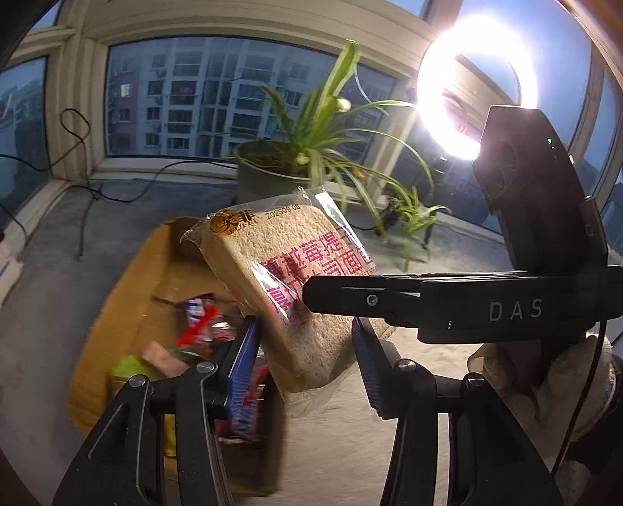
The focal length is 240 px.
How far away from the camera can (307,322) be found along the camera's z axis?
0.12m

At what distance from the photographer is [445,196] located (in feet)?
2.02

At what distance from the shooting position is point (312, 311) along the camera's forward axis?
0.12 meters

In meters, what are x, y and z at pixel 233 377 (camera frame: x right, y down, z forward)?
(-0.026, 0.042, 0.074)

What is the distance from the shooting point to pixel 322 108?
22.9 cm

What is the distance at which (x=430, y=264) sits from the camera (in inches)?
18.01

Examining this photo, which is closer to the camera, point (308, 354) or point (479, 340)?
point (479, 340)

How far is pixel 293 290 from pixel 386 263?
0.33 m

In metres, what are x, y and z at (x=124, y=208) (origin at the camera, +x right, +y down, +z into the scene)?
(-0.330, -0.090, 0.331)

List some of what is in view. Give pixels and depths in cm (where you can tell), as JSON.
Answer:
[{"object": "open cardboard box", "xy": [128, 288], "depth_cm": 18.9}, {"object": "smaller plant", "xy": [412, 218], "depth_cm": 39.1}, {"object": "bright ring light", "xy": [471, 86]}]

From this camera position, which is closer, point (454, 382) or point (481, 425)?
point (481, 425)

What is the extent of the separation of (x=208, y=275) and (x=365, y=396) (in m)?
0.24

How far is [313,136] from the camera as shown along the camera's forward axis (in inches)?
11.68

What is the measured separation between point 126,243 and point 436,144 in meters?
0.54

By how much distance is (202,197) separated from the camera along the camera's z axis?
16.14 inches

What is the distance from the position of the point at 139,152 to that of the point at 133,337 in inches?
17.92

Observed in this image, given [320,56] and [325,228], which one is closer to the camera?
[325,228]

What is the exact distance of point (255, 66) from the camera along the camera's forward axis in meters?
0.35
